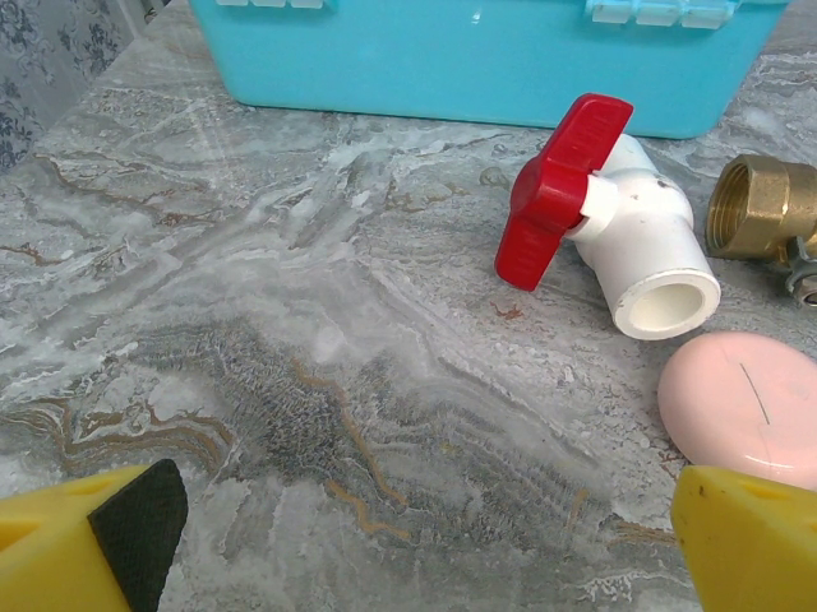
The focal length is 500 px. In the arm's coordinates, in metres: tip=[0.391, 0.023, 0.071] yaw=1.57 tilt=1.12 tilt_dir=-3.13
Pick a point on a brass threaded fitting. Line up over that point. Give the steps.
Brass threaded fitting: pixel (766, 211)
Going straight down, the gripper lands at: (426, 560)
Gap right in the image ≈ 0.116 m
Gap up in the image ≈ 0.100 m
Image right, in the arm's axes = (cos(yaw), sin(yaw)) = (cos(1.57), sin(1.57)) = (0.001, 1.000)
Image up, in the arm's axes = (-sin(yaw), cos(yaw)) = (-1.000, 0.001)
Move = gap right × image right + gap up × image up = 0.116 × (0.001, 1.000) + 0.100 × (-1.000, 0.001) = (-0.100, 0.116) m
Target = tip + move = (0.391, 0.023) + (-0.100, 0.116) = (0.291, 0.139) m
Distance to move = √((-0.100)² + 0.116²) = 0.153 m
Lined up to begin with (within 0.02 m)? 0.153 ≥ 0.02, so no
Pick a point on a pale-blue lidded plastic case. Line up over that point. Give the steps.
Pale-blue lidded plastic case: pixel (485, 65)
Going straight down, the gripper lands at: (426, 560)
Gap right in the image ≈ 0.029 m
Gap up in the image ≈ 0.192 m
Image right, in the arm's axes = (cos(yaw), sin(yaw)) = (cos(1.57), sin(1.57)) = (0.001, 1.000)
Image up, in the arm's axes = (-sin(yaw), cos(yaw)) = (-1.000, 0.001)
Move = gap right × image right + gap up × image up = 0.029 × (0.001, 1.000) + 0.192 × (-1.000, 0.001) = (-0.192, 0.029) m
Target = tip + move = (0.391, 0.023) + (-0.192, 0.029) = (0.199, 0.052) m
Distance to move = √((-0.192)² + 0.029²) = 0.194 m
Lined up to begin with (within 0.02 m)? 0.194 ≥ 0.02, so no
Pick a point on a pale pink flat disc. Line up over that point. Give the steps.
Pale pink flat disc: pixel (741, 403)
Going straight down, the gripper lands at: (426, 560)
Gap right in the image ≈ 0.088 m
Gap up in the image ≈ 0.035 m
Image right, in the arm's axes = (cos(yaw), sin(yaw)) = (cos(1.57), sin(1.57)) = (0.001, 1.000)
Image up, in the arm's axes = (-sin(yaw), cos(yaw)) = (-1.000, 0.001)
Move = gap right × image right + gap up × image up = 0.088 × (0.001, 1.000) + 0.035 × (-1.000, 0.001) = (-0.035, 0.088) m
Target = tip + move = (0.391, 0.023) + (-0.035, 0.088) = (0.356, 0.111) m
Distance to move = √((-0.035)² + 0.088²) = 0.095 m
Lined up to begin with (within 0.02 m)? 0.095 ≥ 0.02, so no
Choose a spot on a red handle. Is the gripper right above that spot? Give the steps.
Red handle: pixel (552, 190)
Going straight down, the gripper lands at: (426, 560)
Gap right in the image ≈ 0.042 m
Gap up in the image ≈ 0.099 m
Image right, in the arm's axes = (cos(yaw), sin(yaw)) = (cos(1.57), sin(1.57)) = (0.001, 1.000)
Image up, in the arm's axes = (-sin(yaw), cos(yaw)) = (-1.000, 0.001)
Move = gap right × image right + gap up × image up = 0.042 × (0.001, 1.000) + 0.099 × (-1.000, 0.001) = (-0.099, 0.042) m
Target = tip + move = (0.391, 0.023) + (-0.099, 0.042) = (0.292, 0.065) m
Distance to move = √((-0.099)² + 0.042²) = 0.108 m
Lined up (within 0.02 m)? 0.108 ≥ 0.02, so no
